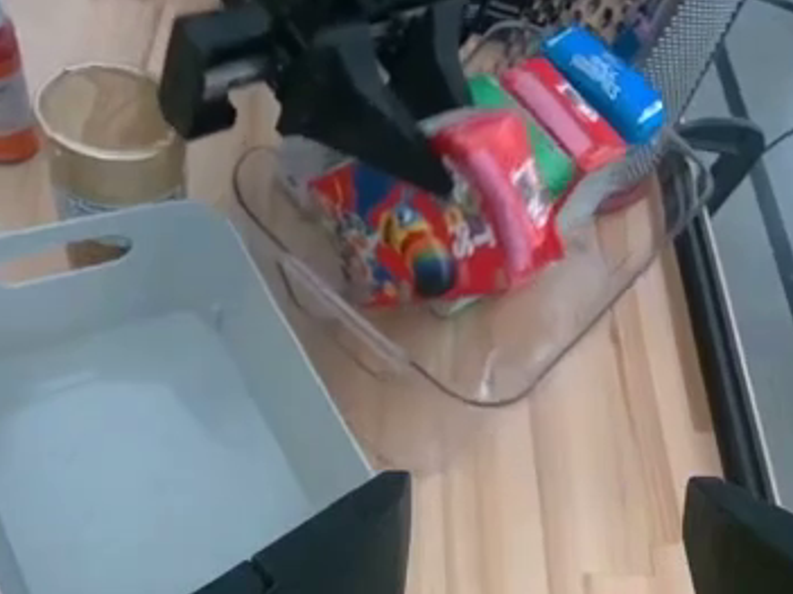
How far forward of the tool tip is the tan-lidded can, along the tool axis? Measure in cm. 23.4
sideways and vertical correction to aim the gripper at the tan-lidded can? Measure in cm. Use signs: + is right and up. (-17.5, +3.8)
